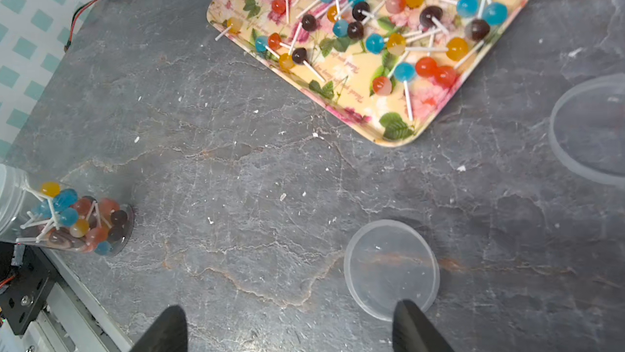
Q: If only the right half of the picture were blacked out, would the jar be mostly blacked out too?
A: No
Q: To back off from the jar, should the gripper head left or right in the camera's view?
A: Right
